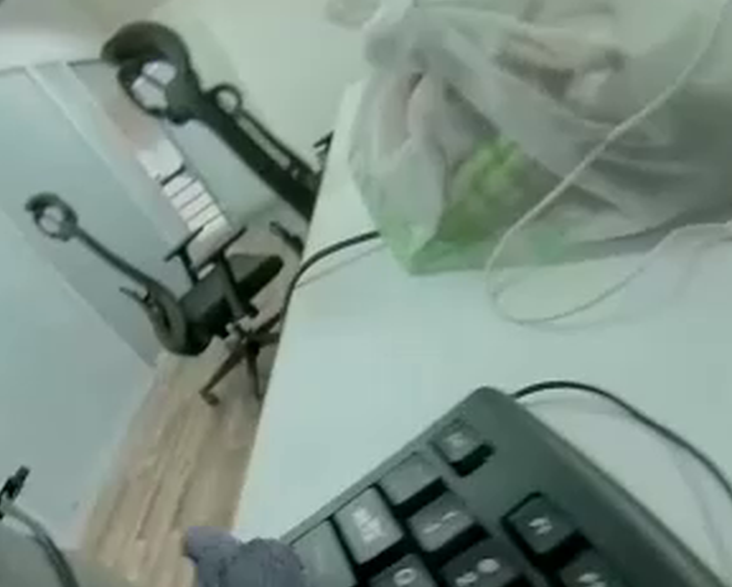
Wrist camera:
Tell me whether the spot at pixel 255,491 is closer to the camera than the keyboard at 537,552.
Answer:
No.
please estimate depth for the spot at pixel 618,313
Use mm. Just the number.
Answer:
172
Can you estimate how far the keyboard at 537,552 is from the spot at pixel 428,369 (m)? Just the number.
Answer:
0.112
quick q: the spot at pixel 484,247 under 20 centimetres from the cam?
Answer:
No.
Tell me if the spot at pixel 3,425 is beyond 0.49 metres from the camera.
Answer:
Yes.
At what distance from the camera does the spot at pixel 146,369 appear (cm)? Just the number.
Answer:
220.3
